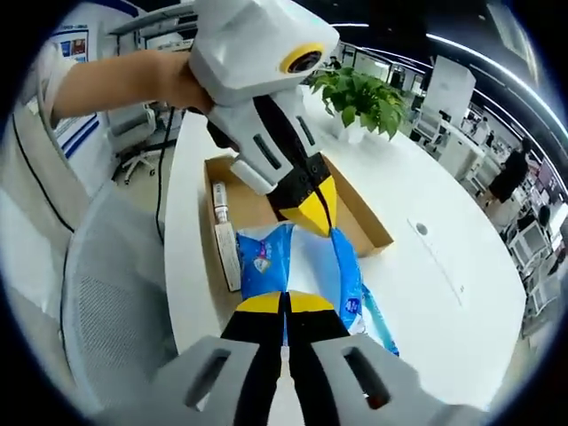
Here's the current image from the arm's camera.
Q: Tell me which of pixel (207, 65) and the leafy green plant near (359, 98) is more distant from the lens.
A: The leafy green plant near (359, 98) is farther.
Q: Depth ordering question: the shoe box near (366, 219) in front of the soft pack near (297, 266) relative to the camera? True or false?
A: False
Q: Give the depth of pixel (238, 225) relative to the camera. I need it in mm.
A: About 367 mm.
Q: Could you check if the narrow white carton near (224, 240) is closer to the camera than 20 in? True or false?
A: True
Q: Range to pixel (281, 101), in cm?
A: 12.5 cm or so.
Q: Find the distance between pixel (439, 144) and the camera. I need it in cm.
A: Roughly 217.5 cm.
